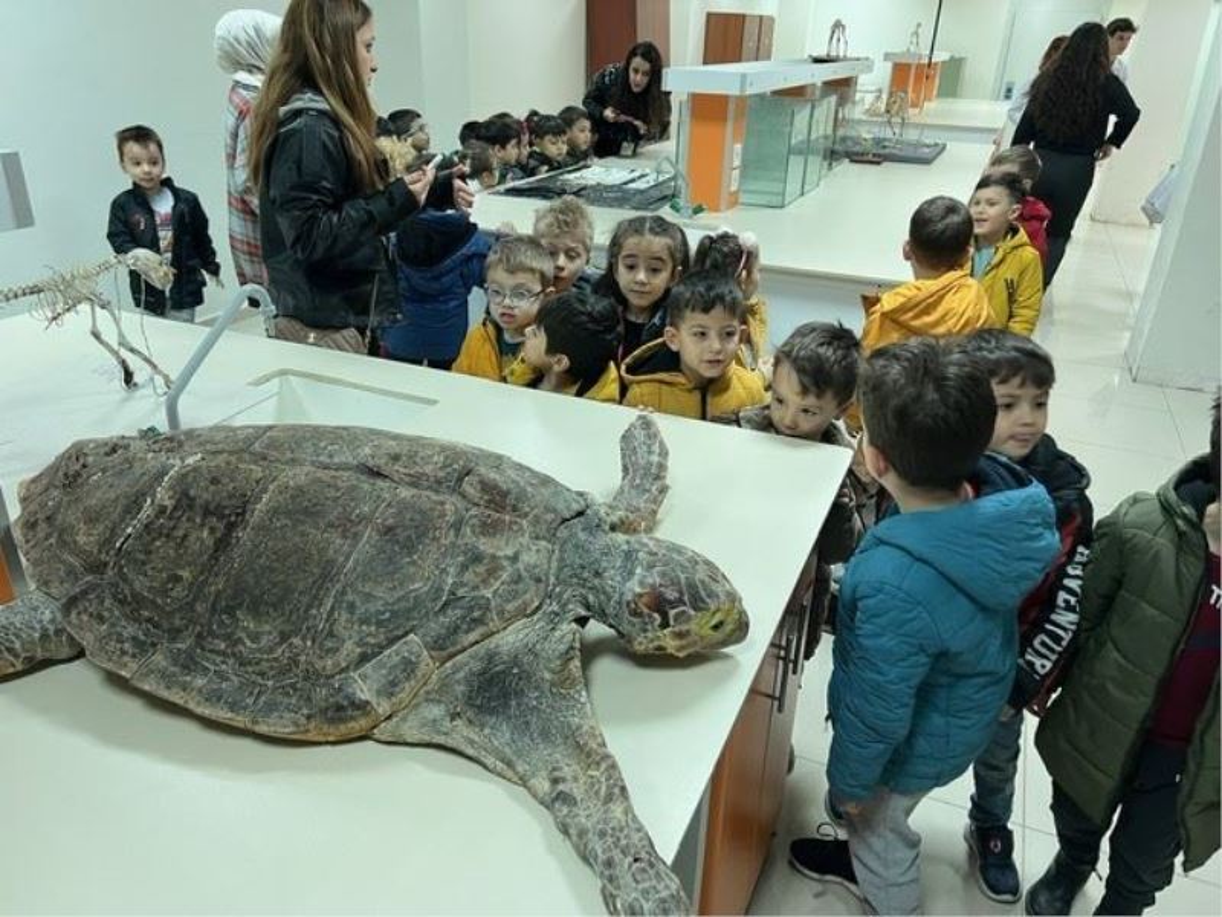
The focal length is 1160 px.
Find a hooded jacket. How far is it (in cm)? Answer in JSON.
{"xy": [932, 635], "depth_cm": 157.0}
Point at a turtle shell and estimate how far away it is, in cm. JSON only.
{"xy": [287, 564], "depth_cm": 146.5}
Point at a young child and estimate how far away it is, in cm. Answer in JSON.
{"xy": [1036, 609], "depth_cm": 175.6}
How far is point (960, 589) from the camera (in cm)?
157.5
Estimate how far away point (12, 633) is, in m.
1.476
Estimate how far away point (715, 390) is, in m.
2.239
